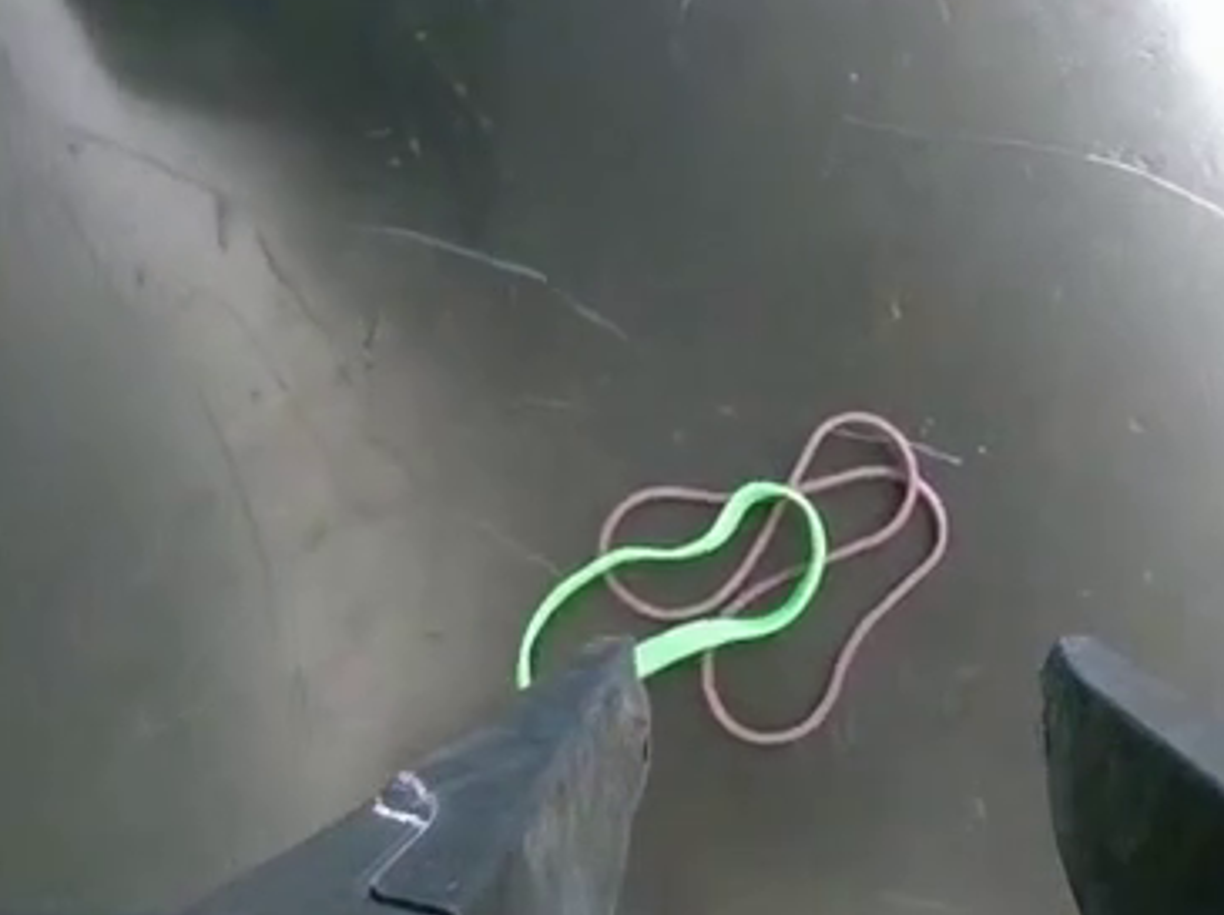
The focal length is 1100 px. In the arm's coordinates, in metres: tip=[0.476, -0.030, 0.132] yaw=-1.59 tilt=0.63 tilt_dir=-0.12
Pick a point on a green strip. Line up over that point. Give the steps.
Green strip: at (689, 638)
Going straight down, the gripper lands at: (760, 760)
Offset right in the image ≈ -0.015 m
Offset up in the image ≈ 0.026 m
Image right, in the arm's axes = (cos(yaw), sin(yaw)) = (cos(-1.59), sin(-1.59)) = (-0.019, -1.000)
Image up, in the arm's axes = (-sin(yaw), cos(yaw)) = (1.000, -0.019)
Move = offset right × image right + offset up × image up = -0.015 × (-0.019, -1.000) + 0.026 × (1.000, -0.019) = (0.026, 0.015) m
New position = tip + move = (0.476, -0.030) + (0.026, 0.015) = (0.502, -0.015) m
Length of the move = √(0.026² + 0.015²) = 0.030 m
Lined up to begin with (within 0.02 m)? 0.030 ≥ 0.02, so no
